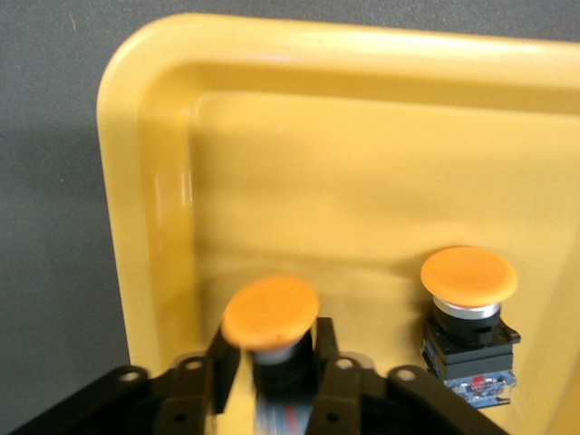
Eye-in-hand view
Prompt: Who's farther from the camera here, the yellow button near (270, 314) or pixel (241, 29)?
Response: the yellow button near (270, 314)

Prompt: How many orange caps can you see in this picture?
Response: There are two orange caps.

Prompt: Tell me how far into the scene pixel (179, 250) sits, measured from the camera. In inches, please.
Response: about 6.3 inches

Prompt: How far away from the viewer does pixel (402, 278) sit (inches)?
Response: about 7.1 inches

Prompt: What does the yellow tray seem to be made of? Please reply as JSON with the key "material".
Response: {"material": "plastic"}

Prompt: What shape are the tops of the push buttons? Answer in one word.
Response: Round

